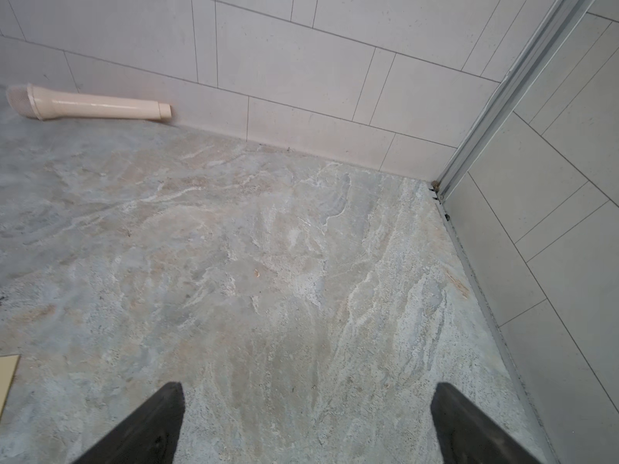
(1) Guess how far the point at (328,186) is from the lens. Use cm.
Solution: Depth: 51.1 centimetres.
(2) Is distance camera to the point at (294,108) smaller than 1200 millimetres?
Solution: Yes
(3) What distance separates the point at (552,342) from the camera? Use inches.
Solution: Somewhere near 14.1 inches.
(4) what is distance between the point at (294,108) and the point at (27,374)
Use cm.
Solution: About 53.0 centimetres apart.
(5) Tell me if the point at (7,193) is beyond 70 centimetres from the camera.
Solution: No
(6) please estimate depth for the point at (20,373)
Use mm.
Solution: The point at (20,373) sits about 219 millimetres away.
